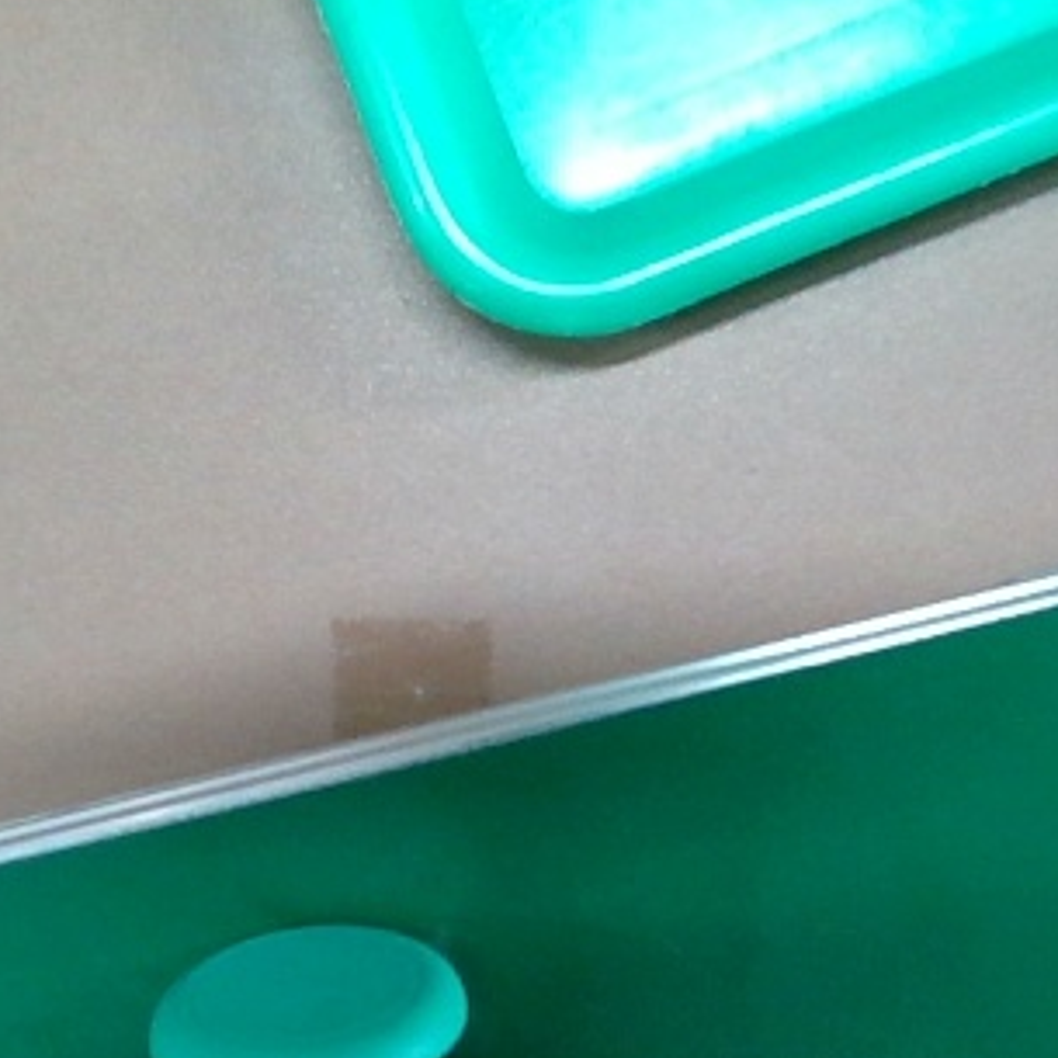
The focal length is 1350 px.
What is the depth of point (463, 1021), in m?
0.17
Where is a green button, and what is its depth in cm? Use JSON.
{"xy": [303, 1025], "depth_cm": 16.6}
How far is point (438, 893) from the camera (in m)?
0.18
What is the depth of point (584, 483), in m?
0.24
